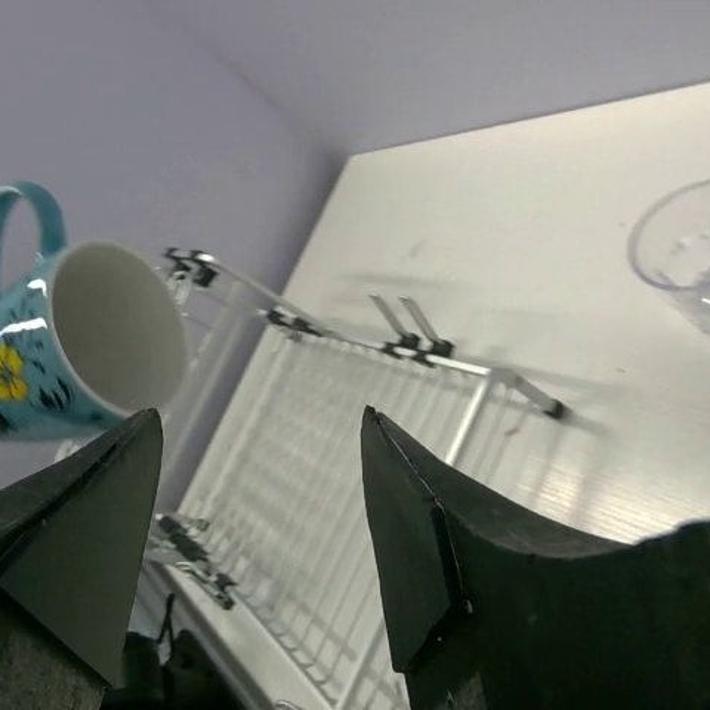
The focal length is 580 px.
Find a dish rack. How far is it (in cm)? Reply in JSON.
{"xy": [265, 539], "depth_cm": 70.4}
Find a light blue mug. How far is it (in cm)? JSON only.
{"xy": [79, 348], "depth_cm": 25.8}
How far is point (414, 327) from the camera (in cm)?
66.5
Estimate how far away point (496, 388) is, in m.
0.54
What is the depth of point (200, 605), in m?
0.74
